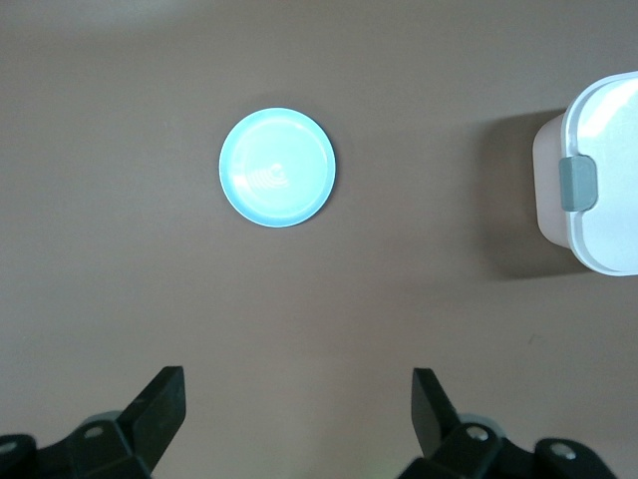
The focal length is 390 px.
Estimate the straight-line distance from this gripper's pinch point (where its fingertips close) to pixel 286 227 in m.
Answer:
0.48

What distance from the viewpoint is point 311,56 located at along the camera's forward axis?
60.6cm

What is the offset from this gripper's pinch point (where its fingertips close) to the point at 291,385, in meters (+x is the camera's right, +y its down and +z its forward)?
(-0.043, 0.184, 0.506)

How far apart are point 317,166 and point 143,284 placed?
1.187 ft

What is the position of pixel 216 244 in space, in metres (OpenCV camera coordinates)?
(-0.177, 0.002, 0.649)

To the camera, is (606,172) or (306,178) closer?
(606,172)

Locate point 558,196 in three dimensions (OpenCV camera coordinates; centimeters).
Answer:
(31.2, -6.3, 50.6)

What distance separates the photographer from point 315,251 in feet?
2.10

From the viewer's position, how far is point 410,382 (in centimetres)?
65.9

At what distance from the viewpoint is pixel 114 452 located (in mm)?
96

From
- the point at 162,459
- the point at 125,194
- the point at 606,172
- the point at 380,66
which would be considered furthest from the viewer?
the point at 162,459

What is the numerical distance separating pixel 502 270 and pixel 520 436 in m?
0.29

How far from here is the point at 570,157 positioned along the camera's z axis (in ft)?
1.49

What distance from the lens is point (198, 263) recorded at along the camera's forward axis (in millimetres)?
654

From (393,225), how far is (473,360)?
267 mm

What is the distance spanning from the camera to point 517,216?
617 millimetres

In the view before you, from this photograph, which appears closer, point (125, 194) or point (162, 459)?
point (125, 194)

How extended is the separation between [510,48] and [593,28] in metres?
0.12

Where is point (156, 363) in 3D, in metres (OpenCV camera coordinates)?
(-0.294, 0.212, 0.679)

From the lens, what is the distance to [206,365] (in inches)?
26.55

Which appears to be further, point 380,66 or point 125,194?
point 125,194

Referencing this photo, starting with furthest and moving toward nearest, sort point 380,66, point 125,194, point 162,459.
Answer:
point 162,459 > point 125,194 > point 380,66

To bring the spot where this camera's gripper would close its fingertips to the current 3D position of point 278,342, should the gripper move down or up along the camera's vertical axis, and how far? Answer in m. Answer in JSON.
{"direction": "down", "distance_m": 0.107}

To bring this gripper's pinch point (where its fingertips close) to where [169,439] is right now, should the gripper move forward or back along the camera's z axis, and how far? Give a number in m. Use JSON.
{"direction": "back", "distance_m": 0.027}

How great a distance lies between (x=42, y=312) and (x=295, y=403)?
1.564 feet

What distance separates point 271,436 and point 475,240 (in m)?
0.49

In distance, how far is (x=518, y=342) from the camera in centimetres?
64.1
